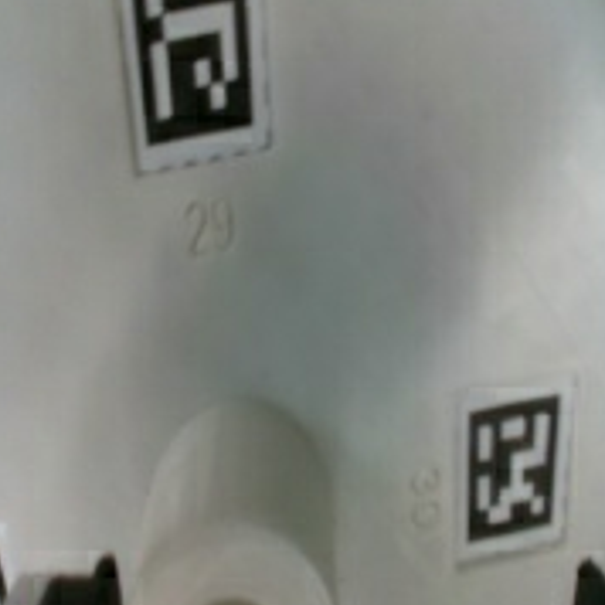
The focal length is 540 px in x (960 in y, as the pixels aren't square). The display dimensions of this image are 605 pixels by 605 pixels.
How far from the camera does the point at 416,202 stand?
0.352 feet

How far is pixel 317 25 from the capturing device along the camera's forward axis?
9.9 cm

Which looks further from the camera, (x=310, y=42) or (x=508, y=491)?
(x=508, y=491)

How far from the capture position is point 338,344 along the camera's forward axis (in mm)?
113

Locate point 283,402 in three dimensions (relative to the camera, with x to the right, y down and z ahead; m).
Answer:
(-0.004, 0.012, 0.115)

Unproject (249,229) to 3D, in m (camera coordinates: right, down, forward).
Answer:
(-0.010, -0.008, 0.107)

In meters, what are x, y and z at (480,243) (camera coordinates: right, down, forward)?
(0.037, -0.007, 0.110)

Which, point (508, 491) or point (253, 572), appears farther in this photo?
point (508, 491)

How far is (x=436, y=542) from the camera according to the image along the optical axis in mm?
126

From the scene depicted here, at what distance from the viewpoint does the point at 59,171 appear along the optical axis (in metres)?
0.102

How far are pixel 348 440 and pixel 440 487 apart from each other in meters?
0.023

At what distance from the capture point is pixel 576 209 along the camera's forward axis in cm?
10.9

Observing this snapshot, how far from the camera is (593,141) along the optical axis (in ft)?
0.349

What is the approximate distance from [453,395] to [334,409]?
26 mm

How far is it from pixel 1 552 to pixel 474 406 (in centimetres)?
10.6

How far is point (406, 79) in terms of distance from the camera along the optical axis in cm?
10.2

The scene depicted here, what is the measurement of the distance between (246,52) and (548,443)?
0.082m

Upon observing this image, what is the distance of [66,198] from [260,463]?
47mm

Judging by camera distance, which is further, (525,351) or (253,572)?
(525,351)

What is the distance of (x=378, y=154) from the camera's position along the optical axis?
0.344ft

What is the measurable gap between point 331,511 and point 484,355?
3.9 centimetres
